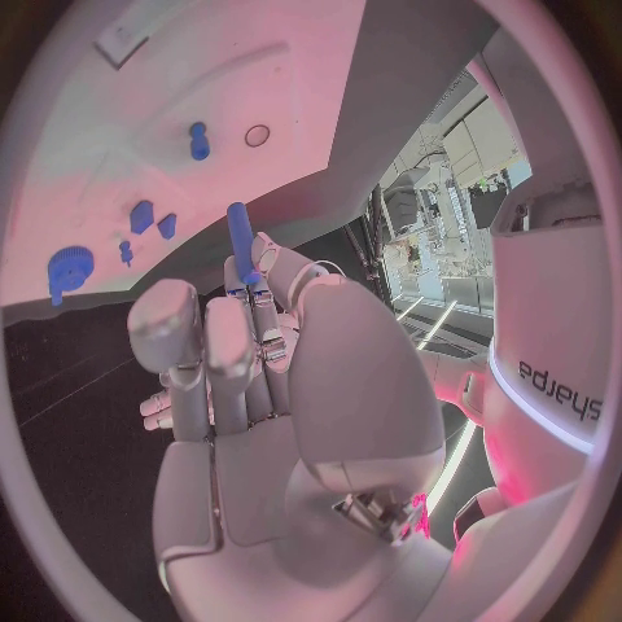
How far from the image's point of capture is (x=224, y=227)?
25.6cm

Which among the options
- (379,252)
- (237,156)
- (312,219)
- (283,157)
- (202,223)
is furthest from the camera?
(379,252)

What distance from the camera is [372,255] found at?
2.173ft

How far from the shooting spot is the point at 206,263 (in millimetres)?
355

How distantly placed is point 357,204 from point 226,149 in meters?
0.412

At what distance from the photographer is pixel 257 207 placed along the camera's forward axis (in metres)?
0.248

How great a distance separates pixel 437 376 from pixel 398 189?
1783 millimetres

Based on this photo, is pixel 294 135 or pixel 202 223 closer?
pixel 294 135

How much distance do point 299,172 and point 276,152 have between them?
6.3 centimetres

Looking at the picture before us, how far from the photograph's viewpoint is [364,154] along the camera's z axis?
22.0 centimetres

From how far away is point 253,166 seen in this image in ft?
0.513

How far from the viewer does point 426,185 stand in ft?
6.146

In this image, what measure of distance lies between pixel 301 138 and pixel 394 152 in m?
0.192

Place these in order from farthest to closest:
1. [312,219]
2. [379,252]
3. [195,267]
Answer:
1. [379,252]
2. [312,219]
3. [195,267]

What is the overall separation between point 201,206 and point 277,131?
0.365ft

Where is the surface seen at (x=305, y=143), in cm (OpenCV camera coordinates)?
(0.1, -14.6, 15.6)

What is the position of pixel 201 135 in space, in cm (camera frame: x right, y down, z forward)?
(-7.0, -9.5, 8.3)

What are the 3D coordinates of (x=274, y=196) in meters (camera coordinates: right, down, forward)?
(-0.046, -0.138, 0.239)

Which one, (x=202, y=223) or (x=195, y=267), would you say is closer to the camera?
(x=202, y=223)

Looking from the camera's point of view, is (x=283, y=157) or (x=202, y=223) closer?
(x=283, y=157)

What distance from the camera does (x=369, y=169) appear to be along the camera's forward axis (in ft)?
0.881

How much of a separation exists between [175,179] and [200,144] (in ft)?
0.179

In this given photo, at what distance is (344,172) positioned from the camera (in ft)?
0.837
